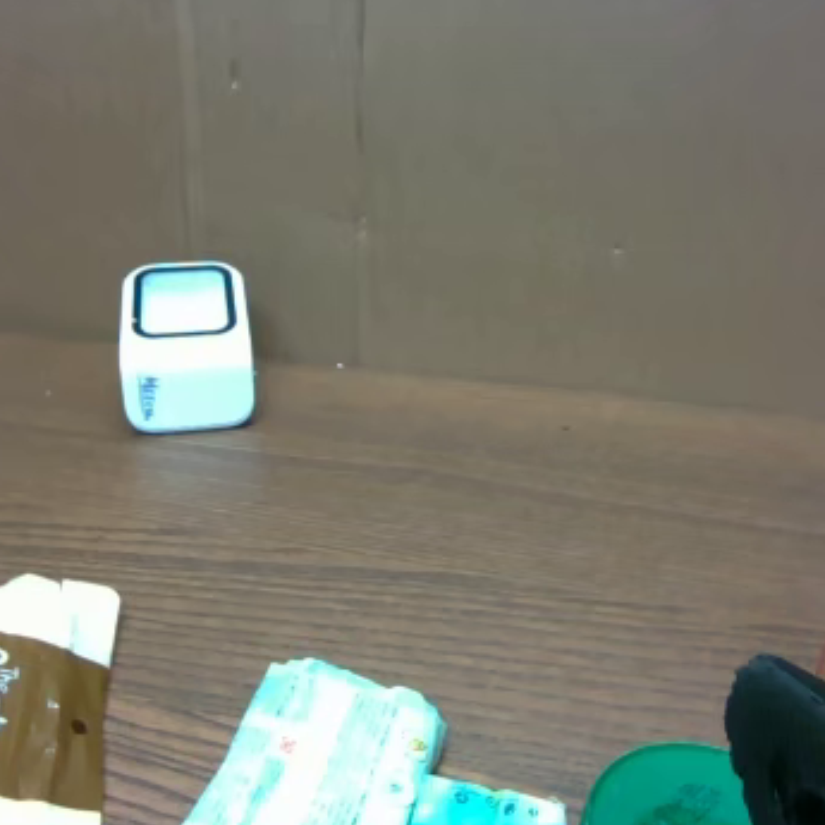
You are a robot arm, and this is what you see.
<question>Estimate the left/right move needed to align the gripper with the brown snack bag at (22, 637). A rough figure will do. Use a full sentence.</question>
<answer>The lateral move that lines the hand up with the brown snack bag at (22, 637) is 140 millimeters to the left.</answer>
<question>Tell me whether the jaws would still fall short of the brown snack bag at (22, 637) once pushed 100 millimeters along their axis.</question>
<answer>Yes</answer>
